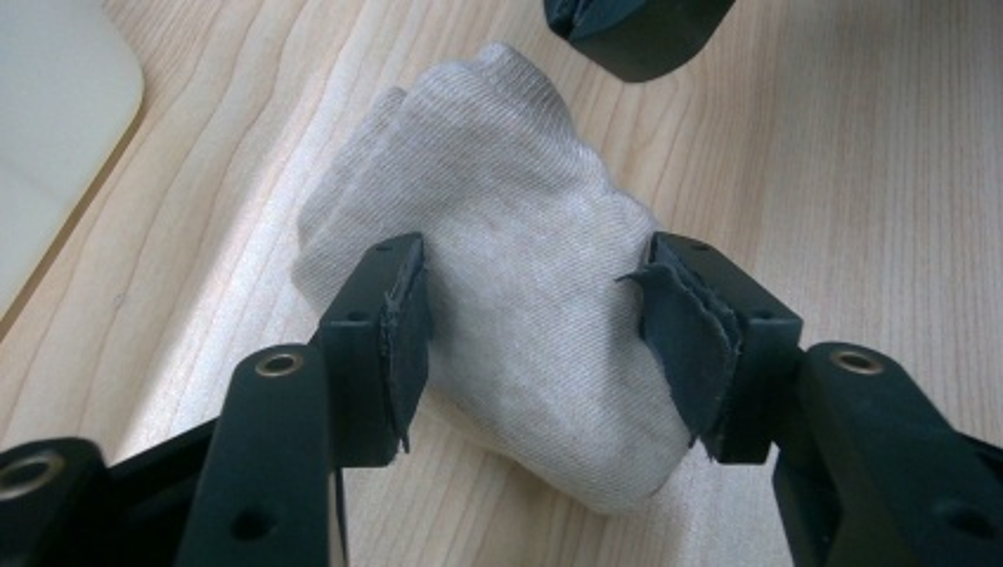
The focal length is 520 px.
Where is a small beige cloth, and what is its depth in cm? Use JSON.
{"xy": [464, 166], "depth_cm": 9.3}
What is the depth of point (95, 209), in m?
0.140
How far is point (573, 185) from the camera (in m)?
0.096
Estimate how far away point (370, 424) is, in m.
0.075
